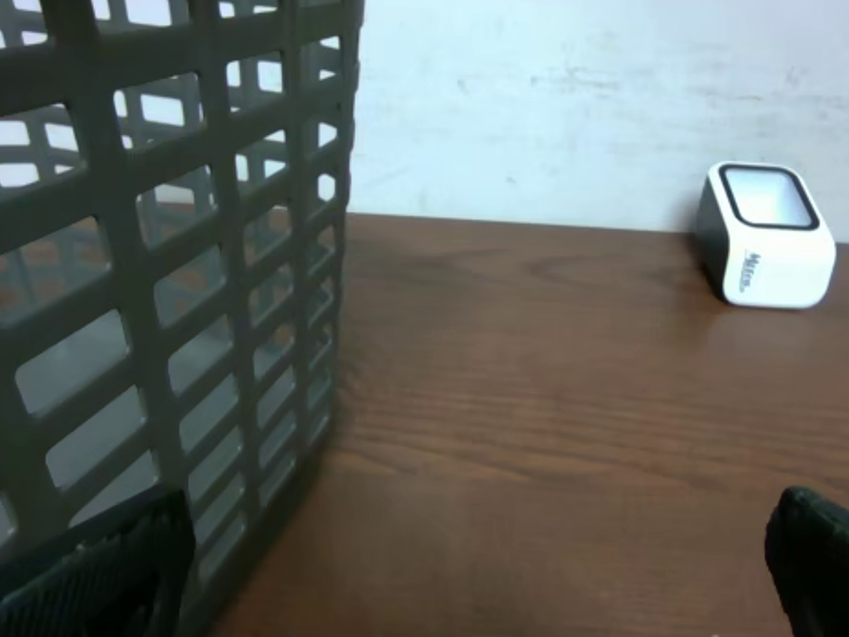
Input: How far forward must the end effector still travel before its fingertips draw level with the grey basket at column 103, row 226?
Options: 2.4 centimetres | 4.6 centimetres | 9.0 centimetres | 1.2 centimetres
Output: 4.6 centimetres
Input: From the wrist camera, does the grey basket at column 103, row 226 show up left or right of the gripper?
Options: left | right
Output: left
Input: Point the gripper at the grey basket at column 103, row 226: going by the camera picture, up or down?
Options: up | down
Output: up
